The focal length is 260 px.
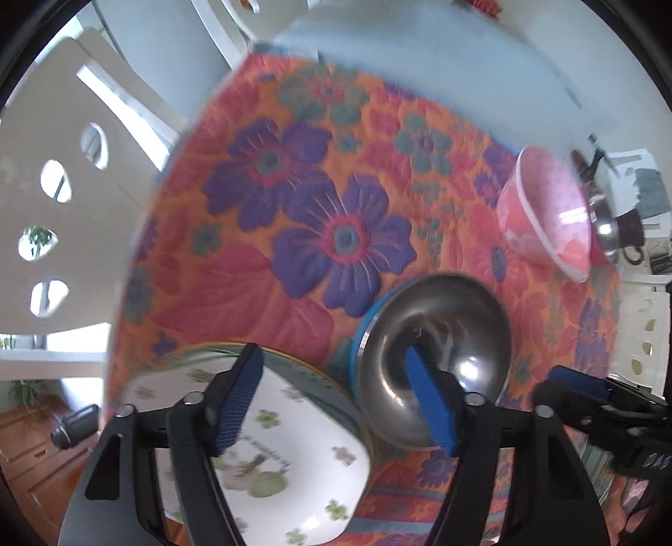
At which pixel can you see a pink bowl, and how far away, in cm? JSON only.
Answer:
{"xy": [546, 219], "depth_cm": 23.7}

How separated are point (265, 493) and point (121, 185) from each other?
36.6 centimetres

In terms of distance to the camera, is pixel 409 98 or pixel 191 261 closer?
pixel 191 261

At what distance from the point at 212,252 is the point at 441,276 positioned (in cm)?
16.6

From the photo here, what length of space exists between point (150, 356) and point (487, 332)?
268 mm

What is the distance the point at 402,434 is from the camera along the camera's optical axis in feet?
0.448

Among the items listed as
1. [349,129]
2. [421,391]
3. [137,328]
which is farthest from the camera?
[349,129]

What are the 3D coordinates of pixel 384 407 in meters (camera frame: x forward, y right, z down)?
(0.139, 0.031, 0.076)

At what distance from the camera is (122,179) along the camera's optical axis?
217 mm

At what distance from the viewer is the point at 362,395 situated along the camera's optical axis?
0.436 ft

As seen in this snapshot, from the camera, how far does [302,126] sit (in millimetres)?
209

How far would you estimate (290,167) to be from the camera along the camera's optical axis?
0.667ft

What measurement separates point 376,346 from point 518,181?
0.606ft

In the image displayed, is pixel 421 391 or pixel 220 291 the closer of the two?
pixel 421 391

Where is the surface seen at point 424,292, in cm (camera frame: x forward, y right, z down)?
(14.8, 5.5, 0.7)

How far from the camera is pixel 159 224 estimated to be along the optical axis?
180 mm

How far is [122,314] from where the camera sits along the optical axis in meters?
0.170

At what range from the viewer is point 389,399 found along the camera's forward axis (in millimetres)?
142
